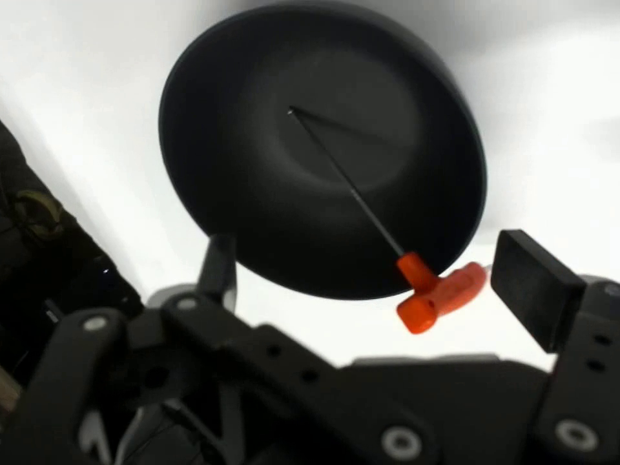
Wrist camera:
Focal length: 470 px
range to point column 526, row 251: 14.2cm
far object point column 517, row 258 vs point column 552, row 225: Point column 552, row 225
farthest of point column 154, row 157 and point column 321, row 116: Point column 154, row 157
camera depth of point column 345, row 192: 25.3cm
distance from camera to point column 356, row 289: 24.6cm
